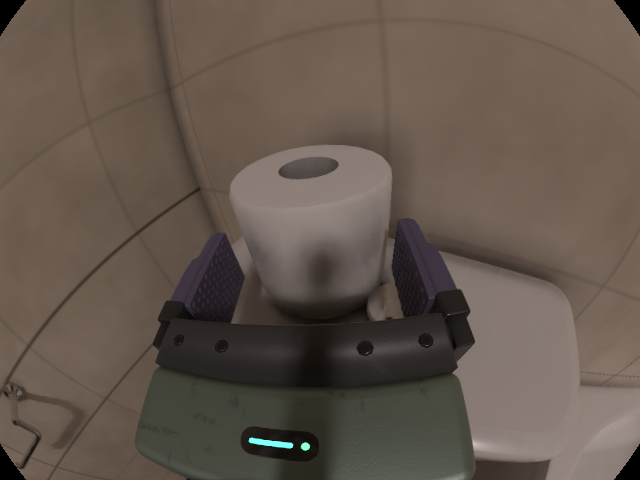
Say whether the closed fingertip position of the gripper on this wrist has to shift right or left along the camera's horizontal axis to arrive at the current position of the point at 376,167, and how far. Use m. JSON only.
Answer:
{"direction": "right", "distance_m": 0.039}

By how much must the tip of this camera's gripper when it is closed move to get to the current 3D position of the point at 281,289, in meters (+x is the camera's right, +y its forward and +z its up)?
(-0.021, 0.017, -0.026)

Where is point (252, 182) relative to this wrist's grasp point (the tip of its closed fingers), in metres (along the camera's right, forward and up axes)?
(-0.037, 0.004, 0.042)

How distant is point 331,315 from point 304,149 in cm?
13.1

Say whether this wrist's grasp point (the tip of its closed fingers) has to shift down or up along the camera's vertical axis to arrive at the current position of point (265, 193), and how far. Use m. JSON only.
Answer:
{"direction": "up", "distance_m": 0.032}

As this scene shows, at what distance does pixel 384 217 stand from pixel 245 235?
85 millimetres

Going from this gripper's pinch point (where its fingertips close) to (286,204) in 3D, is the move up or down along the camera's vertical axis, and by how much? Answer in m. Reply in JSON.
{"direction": "up", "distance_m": 0.024}

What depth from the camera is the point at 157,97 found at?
25.5 centimetres

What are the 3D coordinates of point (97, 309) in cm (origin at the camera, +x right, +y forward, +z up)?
(-36.9, 23.8, -11.5)

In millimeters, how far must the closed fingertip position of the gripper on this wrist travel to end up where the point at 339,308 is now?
51

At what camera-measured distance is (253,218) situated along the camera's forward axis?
0.373 feet

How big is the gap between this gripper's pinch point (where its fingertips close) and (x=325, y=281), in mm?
20

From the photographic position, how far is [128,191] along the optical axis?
0.266 meters

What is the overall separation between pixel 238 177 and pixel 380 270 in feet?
0.396

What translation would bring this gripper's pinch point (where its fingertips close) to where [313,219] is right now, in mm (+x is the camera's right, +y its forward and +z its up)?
(2, -25, 16)

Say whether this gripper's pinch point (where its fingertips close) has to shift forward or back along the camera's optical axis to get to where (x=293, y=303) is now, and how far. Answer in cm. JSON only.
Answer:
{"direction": "forward", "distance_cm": 2.3}

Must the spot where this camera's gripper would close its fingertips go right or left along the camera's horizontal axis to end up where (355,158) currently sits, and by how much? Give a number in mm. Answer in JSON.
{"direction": "right", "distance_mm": 29}

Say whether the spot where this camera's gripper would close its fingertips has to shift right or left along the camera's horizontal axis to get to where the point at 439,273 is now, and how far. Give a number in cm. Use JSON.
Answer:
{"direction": "right", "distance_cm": 5.2}

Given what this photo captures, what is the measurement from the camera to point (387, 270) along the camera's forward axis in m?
0.194

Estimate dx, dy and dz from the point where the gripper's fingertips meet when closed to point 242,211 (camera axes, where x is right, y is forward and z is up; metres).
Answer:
(-0.037, -0.013, 0.022)
